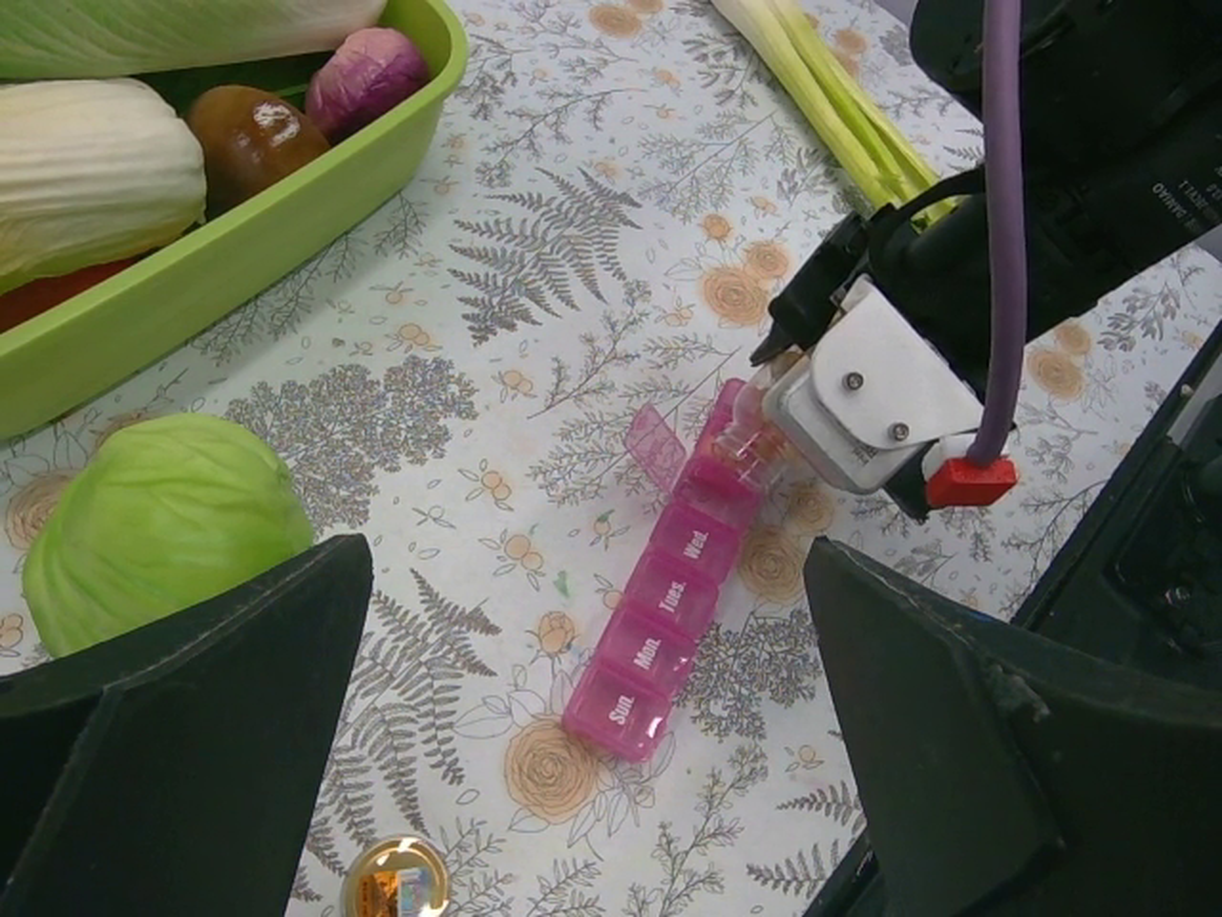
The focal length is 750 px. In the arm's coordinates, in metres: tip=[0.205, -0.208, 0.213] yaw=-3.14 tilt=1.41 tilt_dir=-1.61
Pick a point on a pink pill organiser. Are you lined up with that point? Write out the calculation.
Pink pill organiser: at (617, 711)
Going straight down, the gripper lands at: (491, 737)
Offset right in the picture ≈ 0.048 m
Offset up in the picture ≈ 0.008 m
Picture right, in the arm's axes = (cos(yaw), sin(yaw)) = (cos(-3.14), sin(-3.14)) = (-1.000, -0.002)
Picture up, in the arm's axes = (-sin(yaw), cos(yaw)) = (0.002, -1.000)
Move = offset right · picture right + offset up · picture up = 0.048 · (-1.000, -0.002) + 0.008 · (0.002, -1.000) = (-0.048, -0.008) m
Goal = tip + move = (0.205, -0.208) + (-0.048, -0.008) = (0.157, -0.216) m
Distance to move = √((-0.048)² + (-0.008)²) = 0.049 m
Lined up (within 0.02 m)? 0.049 ≥ 0.02, so no
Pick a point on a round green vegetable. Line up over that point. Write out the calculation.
Round green vegetable: at (184, 507)
Going straight down, the gripper lands at: (491, 737)
Offset right in the picture ≈ -0.112 m
Offset up in the picture ≈ 0.048 m
Picture right, in the arm's axes = (cos(yaw), sin(yaw)) = (cos(-3.14), sin(-3.14)) = (-1.000, -0.002)
Picture up, in the arm's axes = (-sin(yaw), cos(yaw)) = (0.002, -1.000)
Move = offset right · picture right + offset up · picture up = -0.112 · (-1.000, -0.002) + 0.048 · (0.002, -1.000) = (0.112, -0.048) m
Goal = tip + move = (0.205, -0.208) + (0.112, -0.048) = (0.317, -0.256) m
Distance to move = √(0.112² + (-0.048)²) = 0.122 m
Lined up before moving (within 0.02 m)? 0.122 ≥ 0.02, so no
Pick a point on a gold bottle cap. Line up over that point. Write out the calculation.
Gold bottle cap: at (401, 877)
Going straight down, the gripper lands at: (491, 737)
Offset right in the picture ≈ -0.030 m
Offset up in the picture ≈ -0.053 m
Picture right, in the arm's axes = (cos(yaw), sin(yaw)) = (cos(-3.14), sin(-3.14)) = (-1.000, -0.002)
Picture up, in the arm's axes = (-sin(yaw), cos(yaw)) = (0.002, -1.000)
Move = offset right · picture right + offset up · picture up = -0.030 · (-1.000, -0.002) + (-0.053) · (0.002, -1.000) = (0.030, 0.053) m
Goal = tip + move = (0.205, -0.208) + (0.030, 0.053) = (0.235, -0.155) m
Distance to move = √(0.030² + 0.053²) = 0.061 m
Lined up before moving (within 0.02 m)? 0.061 ≥ 0.02, so no
